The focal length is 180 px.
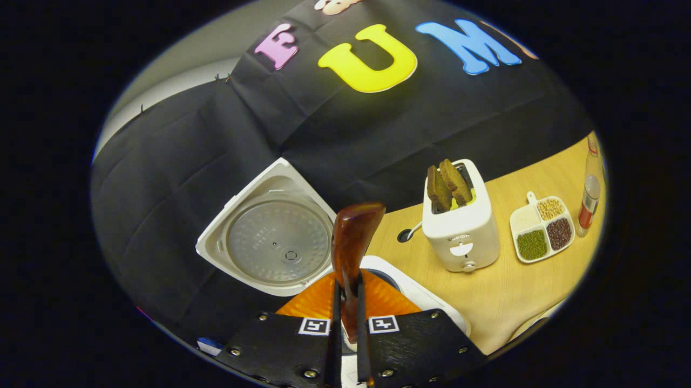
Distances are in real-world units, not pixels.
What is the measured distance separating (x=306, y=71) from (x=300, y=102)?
166 mm

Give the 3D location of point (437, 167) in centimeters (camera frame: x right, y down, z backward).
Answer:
(34.9, -13.2, -60.1)

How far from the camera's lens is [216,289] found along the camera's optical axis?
60.6 centimetres

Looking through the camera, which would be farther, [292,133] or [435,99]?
[292,133]

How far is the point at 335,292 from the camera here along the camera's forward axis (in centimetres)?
10.0

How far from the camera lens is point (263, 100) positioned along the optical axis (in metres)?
0.680

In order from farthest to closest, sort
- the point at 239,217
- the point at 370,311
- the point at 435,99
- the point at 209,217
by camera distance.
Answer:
the point at 209,217
the point at 435,99
the point at 239,217
the point at 370,311

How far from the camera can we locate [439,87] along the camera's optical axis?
15.19 inches

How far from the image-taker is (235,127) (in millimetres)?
747

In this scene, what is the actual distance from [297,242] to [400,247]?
0.330m

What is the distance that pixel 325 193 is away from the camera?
2.754 feet

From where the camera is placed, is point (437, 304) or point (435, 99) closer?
point (437, 304)

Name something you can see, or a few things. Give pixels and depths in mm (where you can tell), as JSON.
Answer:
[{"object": "pale wooden table", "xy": [502, 302]}, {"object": "spoon", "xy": [351, 244], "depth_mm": 97}, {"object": "white toaster", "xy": [461, 231], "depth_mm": 211}, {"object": "bottle", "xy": [588, 194]}]

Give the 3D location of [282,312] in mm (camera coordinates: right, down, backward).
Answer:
(-37, 75, -72)

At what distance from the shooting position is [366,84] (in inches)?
18.99

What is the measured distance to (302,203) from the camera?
0.264 m

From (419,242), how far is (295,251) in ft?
1.117

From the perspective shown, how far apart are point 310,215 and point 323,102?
55.6 cm
